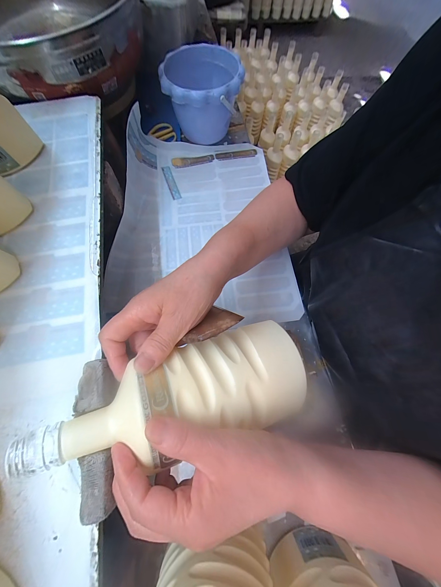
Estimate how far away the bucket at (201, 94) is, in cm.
44.1
